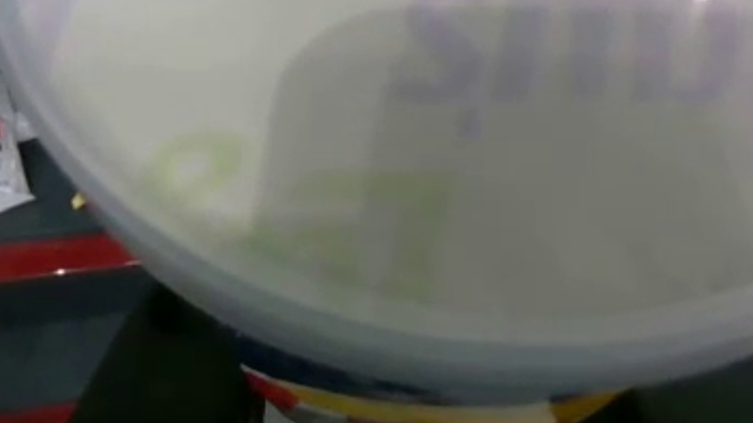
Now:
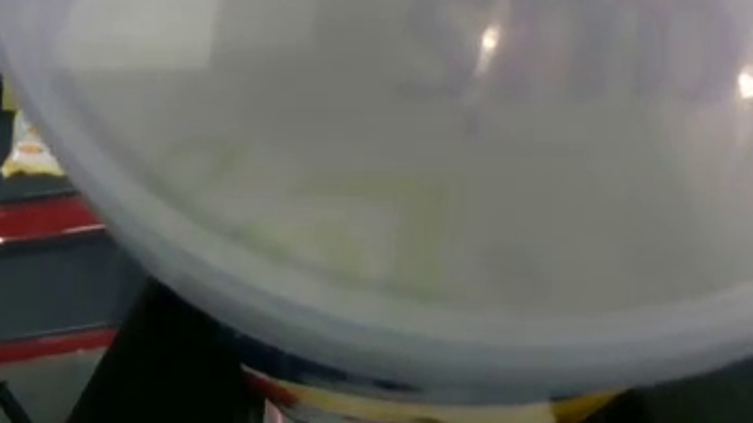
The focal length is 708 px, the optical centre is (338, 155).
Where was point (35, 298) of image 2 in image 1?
[96, 357]
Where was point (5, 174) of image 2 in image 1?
[75, 206]
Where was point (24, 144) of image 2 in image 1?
hidden
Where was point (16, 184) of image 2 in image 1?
[84, 215]
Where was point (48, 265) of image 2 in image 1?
[110, 326]
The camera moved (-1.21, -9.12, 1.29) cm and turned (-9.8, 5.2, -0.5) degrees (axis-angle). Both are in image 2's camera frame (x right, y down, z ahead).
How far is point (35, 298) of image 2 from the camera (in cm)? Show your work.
Same point in image 1: (96, 357)
Lens distortion: small
With the camera's turn undone = (96, 357) rotated by (9.8, -5.2, 0.5) degrees = (30, 233)
Parallax in y = 233 - 298 = -65 px
Pixels from centre = 233 - 155 = 78 px
Depth = (focal length * move down - pixels from centre * move ahead) / parallax = (708 * (-9.12) - 78 * 1.29) / (-65) = (-6456.96 - 100.62) / (-65) = -6557.58 / (-65) = 100.9 cm
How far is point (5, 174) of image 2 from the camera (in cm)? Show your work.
Same point in image 1: (75, 206)
Lens distortion: small
With the camera's turn undone = (75, 206) rotated by (9.8, -5.2, 0.5) degrees = (-2, 81)
Parallax in y = 81 - 174 = -93 px
Pixels from centre = 81 - 155 = -74 px
Depth = (focal length * move down - pixels from centre * move ahead) / parallax = (708 * (-9.12) - (-74) * 1.29) / (-93) = (-6456.96 - (-95.46)) / (-93) = -6361.5 / (-93) = 68.4 cm
